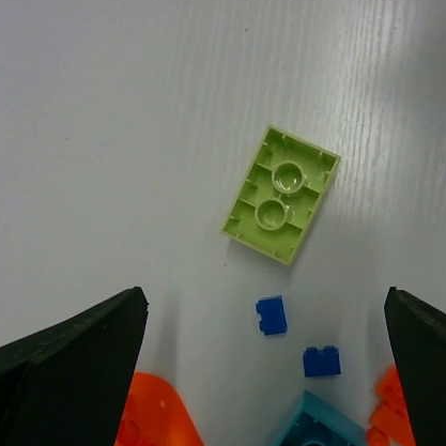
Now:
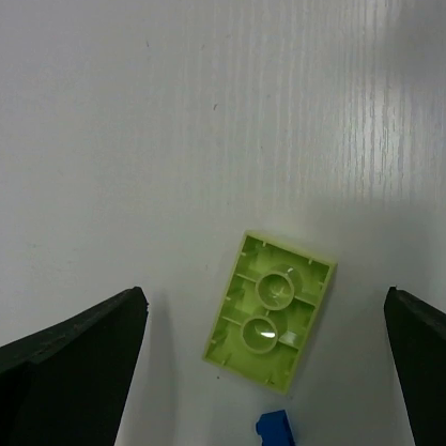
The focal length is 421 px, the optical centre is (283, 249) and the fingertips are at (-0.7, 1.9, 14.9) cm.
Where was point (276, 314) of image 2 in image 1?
[286, 198]
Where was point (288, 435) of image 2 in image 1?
[283, 317]
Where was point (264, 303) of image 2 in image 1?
[278, 187]
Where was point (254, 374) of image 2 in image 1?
[262, 247]
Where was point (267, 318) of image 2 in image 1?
[280, 200]
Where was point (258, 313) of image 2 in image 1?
[272, 197]
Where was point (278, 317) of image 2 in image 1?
[287, 202]
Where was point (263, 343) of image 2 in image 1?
[273, 224]
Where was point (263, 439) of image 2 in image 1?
[262, 317]
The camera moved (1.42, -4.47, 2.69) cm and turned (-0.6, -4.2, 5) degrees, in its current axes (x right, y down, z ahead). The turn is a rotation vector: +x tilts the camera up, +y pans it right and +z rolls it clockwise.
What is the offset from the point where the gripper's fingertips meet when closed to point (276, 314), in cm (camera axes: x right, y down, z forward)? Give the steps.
Same point in image 1: (286, 198)
Lens distortion: small
With the camera's turn undone = (286, 198) rotated by (0.6, 4.2, -5) degrees = (312, 192)
Shift in y = 192 - 314 = -122 px
Pixels from centre = 192 - 249 = -57 px
Depth = (focal length × move down - pixels from centre × move ahead) / shift = (421 × (-4.47) - (-57) × 2.69) / (-122) = (-1881.87 - (-153.33)) / (-122) = -1728.54 / (-122) = 14.2 cm
Right of the camera = (x - centre x) × depth / focal length = (276 - 283) × 14.2 / 421 = -0.2 cm
Down from the camera = (y - centre y) × depth / focal length = (314 - 249) × 14.2 / 421 = 2.2 cm
Offset = (right, down, depth) - fingertips = (-0.2, 2.2, 14.2) - (-0.7, 1.9, 14.9) = (0.5, 0.3, -0.7) cm
Is that point where the fingertips would close? yes
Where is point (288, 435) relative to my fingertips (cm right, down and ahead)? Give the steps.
Same point in image 1: (283, 317)
Lens distortion: small
With the camera's turn undone = (283, 317) rotated by (0.6, 4.2, -5) degrees = (320, 311)
Shift in y = 311 - 435 = -124 px
Pixels from centre = 311 - 249 = 62 px
Depth = (focal length × move down - pixels from centre × move ahead) / shift = (421 × (-4.47) - 62 × 2.69) / (-124) = (-1881.87 - 166.78) / (-124) = -2048.65 / (-124) = 16.5 cm
Right of the camera = (x - centre x) × depth / focal length = (288 - 283) × 16.5 / 421 = 0.2 cm
Down from the camera = (y - centre y) × depth / focal length = (435 - 249) × 16.5 / 421 = 7.3 cm
Offset = (right, down, depth) - fingertips = (0.2, 7.3, 16.5) - (-0.7, 1.9, 14.9) = (0.9, 5.4, 1.6) cm
Is that point where the fingertips would close? no
